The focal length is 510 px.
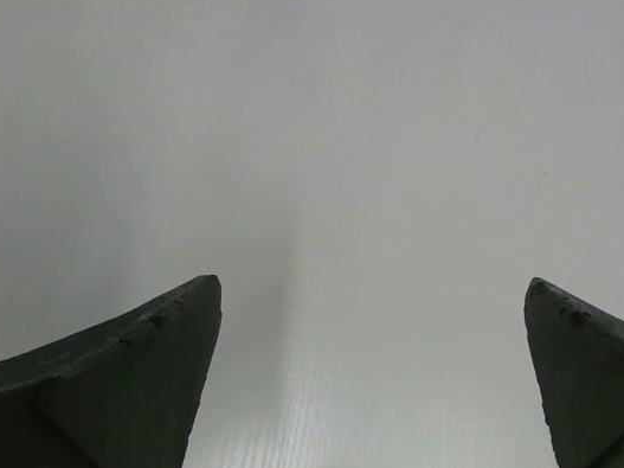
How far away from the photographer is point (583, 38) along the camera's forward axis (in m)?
0.44

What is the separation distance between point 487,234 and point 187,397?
28.0 centimetres

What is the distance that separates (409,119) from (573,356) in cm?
28.3

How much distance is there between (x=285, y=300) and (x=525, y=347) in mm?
173

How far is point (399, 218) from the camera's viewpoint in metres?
0.34

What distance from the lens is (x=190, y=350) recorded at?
0.433 feet

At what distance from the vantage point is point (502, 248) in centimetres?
35.9

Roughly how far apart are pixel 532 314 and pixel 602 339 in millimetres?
44

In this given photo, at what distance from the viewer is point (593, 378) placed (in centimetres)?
9.6

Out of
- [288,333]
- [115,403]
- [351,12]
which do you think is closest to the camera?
[115,403]

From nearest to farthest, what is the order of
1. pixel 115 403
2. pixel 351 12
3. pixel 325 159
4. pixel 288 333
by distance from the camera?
pixel 115 403, pixel 288 333, pixel 325 159, pixel 351 12

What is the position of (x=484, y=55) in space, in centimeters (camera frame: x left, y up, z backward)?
(-14.4, 14.9, -40.4)

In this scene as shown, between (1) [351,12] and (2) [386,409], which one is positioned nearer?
(2) [386,409]

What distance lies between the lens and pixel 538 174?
15.22 inches

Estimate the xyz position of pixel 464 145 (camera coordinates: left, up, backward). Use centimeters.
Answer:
(-11.6, 6.7, -37.4)

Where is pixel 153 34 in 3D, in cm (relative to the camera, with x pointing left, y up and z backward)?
(9.9, 12.5, -33.1)

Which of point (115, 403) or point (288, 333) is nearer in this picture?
point (115, 403)

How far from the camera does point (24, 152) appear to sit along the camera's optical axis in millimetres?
293

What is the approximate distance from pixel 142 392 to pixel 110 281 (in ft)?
0.64

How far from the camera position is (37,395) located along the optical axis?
0.251 ft

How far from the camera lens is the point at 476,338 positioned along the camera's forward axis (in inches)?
13.17

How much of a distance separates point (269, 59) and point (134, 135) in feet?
0.34

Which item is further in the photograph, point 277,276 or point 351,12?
point 351,12
